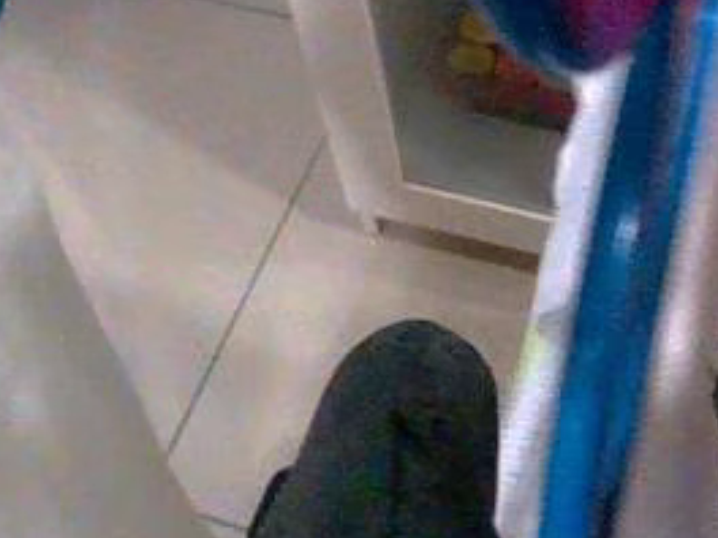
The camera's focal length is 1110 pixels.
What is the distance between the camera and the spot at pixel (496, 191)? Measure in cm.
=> 89.7cm.
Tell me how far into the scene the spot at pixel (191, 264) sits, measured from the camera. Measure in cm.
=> 95.3cm.
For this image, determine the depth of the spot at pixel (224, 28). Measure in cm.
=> 105.0cm.
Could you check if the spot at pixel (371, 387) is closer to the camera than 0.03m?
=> No.
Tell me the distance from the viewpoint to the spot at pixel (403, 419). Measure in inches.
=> 3.1in.
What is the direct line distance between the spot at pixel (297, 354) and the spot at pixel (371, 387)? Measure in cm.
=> 85.0cm.
